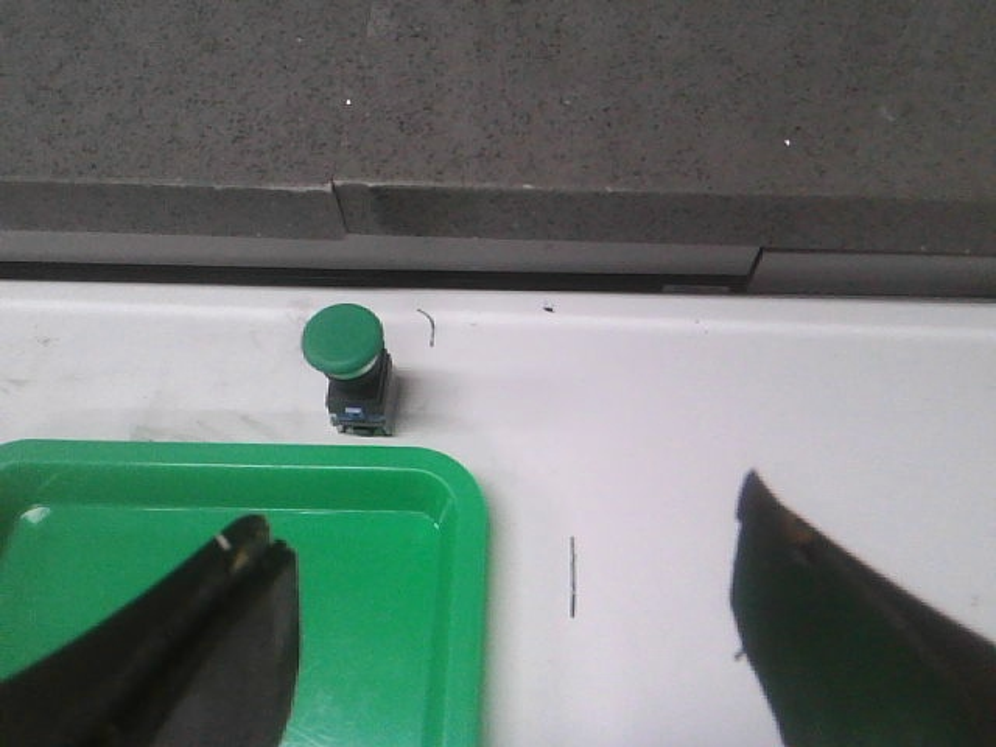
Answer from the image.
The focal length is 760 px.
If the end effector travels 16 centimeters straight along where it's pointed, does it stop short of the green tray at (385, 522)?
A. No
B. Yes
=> B
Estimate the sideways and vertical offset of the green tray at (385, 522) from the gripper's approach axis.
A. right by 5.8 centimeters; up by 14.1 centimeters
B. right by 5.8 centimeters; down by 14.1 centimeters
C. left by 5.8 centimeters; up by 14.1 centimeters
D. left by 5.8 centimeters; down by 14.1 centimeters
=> D
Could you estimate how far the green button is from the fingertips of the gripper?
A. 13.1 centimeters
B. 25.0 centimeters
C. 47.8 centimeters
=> B
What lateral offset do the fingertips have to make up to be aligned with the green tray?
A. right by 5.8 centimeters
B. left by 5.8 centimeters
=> B
